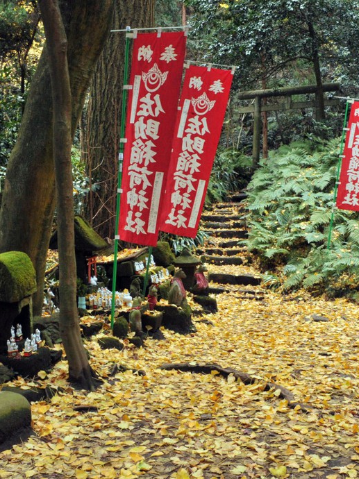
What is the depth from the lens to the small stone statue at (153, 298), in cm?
747.3
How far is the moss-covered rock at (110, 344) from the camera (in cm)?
625.4
